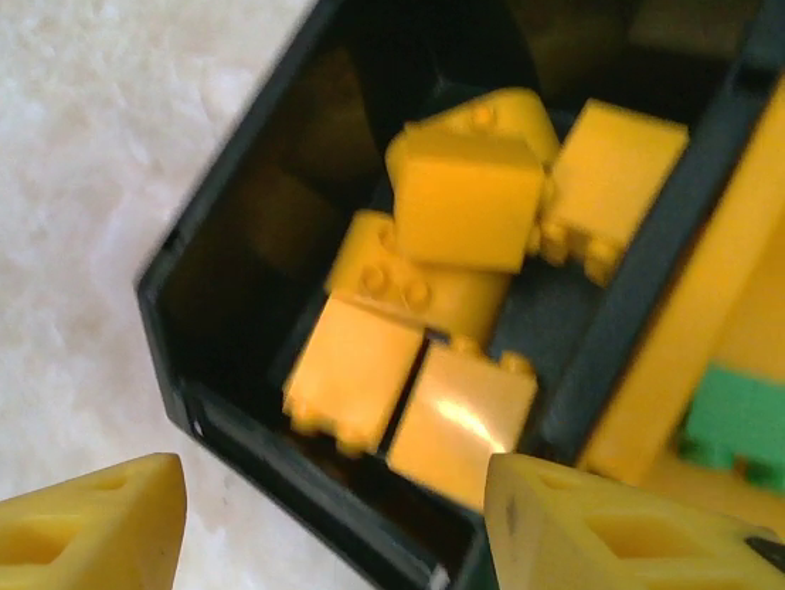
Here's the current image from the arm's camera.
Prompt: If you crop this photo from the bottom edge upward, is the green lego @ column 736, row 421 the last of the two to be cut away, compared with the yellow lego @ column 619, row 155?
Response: no

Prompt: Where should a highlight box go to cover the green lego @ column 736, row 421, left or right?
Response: right

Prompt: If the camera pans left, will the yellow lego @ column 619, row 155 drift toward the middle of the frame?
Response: no

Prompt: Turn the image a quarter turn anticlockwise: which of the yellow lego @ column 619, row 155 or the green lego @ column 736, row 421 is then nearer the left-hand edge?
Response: the yellow lego

